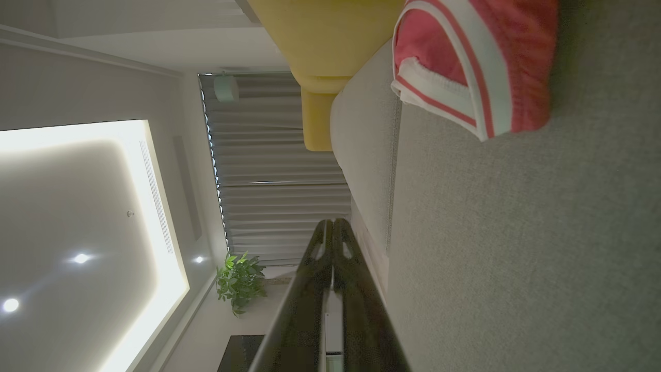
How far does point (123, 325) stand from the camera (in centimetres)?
251.8

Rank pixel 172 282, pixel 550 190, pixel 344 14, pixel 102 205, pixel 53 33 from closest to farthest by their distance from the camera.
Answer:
pixel 550 190
pixel 344 14
pixel 53 33
pixel 102 205
pixel 172 282

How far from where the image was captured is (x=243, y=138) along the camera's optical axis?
3.595 metres

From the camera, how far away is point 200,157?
3.636 metres

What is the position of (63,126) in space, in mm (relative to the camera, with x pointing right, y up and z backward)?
(-2007, 606, -1824)

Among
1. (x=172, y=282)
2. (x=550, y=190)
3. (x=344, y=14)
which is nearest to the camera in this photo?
(x=550, y=190)

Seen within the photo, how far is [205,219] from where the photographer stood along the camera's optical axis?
13.046 ft

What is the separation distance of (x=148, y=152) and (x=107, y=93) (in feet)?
2.235

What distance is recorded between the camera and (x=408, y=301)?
339mm

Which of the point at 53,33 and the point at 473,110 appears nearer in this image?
the point at 473,110

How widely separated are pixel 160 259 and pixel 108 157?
136.7cm

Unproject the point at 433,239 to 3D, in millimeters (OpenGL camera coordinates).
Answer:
(104, -34, -259)

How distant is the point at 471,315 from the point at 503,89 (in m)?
0.166

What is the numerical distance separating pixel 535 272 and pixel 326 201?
3830 millimetres

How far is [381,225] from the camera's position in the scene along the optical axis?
0.661 m

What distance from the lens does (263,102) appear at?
3434 millimetres

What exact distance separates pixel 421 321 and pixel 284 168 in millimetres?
3625

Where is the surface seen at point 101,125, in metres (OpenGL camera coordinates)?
(-2.056, 0.727, -2.215)

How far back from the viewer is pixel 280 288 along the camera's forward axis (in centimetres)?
364.4

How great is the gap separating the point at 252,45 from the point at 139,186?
77.15 inches

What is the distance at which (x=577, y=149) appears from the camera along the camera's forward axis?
0.117 m

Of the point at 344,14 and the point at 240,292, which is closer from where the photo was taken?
the point at 344,14
